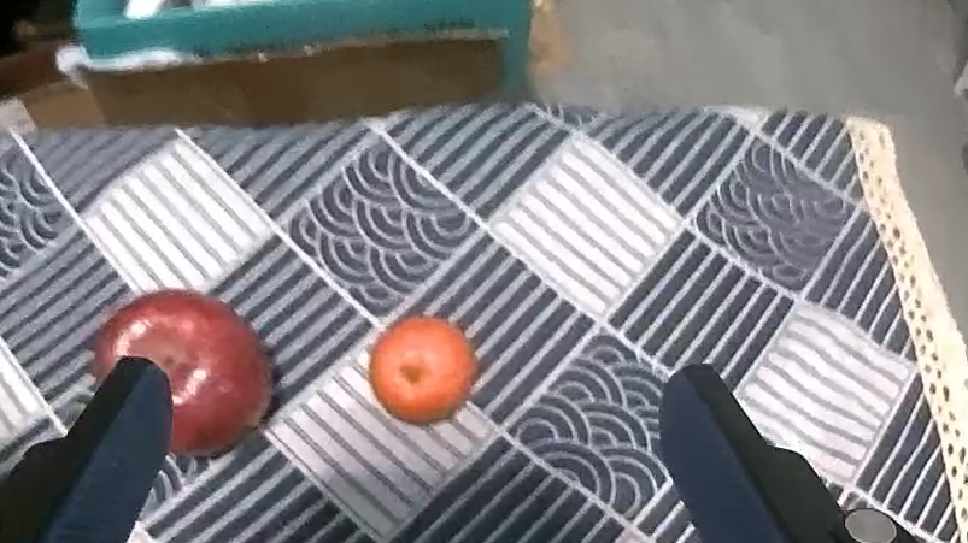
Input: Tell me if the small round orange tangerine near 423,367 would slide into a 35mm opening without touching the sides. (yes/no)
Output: No.
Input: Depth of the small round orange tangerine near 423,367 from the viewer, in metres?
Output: 0.29
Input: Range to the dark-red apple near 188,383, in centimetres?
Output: 27
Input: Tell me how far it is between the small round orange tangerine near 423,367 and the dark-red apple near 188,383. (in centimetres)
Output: 9
